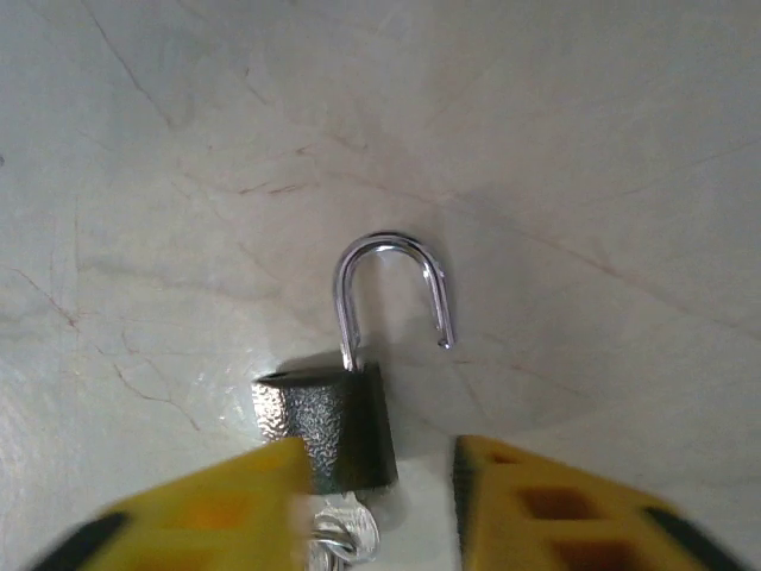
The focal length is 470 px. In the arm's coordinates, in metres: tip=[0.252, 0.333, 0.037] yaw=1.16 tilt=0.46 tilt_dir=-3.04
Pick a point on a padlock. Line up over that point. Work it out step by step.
Padlock: pixel (331, 426)
Where the gripper would land: (404, 422)
Gap right in the picture ≈ -0.014 m
Gap up in the picture ≈ 0.003 m
Picture right, in the arm's axes = (cos(yaw), sin(yaw)) = (cos(1.16), sin(1.16)) = (0.399, 0.917)
Picture up, in the arm's axes = (-sin(yaw), cos(yaw)) = (-0.917, 0.399)
Move = gap right × picture right + gap up × picture up = -0.014 × (0.399, 0.917) + 0.003 × (-0.917, 0.399) = (-0.008, -0.012) m
Target = tip + move = (0.252, 0.333) + (-0.008, -0.012) = (0.244, 0.321) m
Distance to move = √((-0.008)² + (-0.012)²) = 0.014 m
Lined up to begin with (within 0.02 m)? 0.014 < 0.02, so yes
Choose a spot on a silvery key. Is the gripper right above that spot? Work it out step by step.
Silvery key: pixel (343, 539)
Where the gripper would land: (404, 422)
Gap right in the picture ≈ -0.017 m
Gap up in the picture ≈ -0.034 m
Picture right, in the arm's axes = (cos(yaw), sin(yaw)) = (cos(1.16), sin(1.16)) = (0.399, 0.917)
Picture up, in the arm's axes = (-sin(yaw), cos(yaw)) = (-0.917, 0.399)
Move = gap right × picture right + gap up × picture up = -0.017 × (0.399, 0.917) + (-0.034) × (-0.917, 0.399) = (0.024, -0.029) m
Target = tip + move = (0.252, 0.333) + (0.024, -0.029) = (0.276, 0.304) m
Distance to move = √(0.024² + (-0.029)²) = 0.038 m
Lined up (within 0.02 m)? 0.038 ≥ 0.02, so no
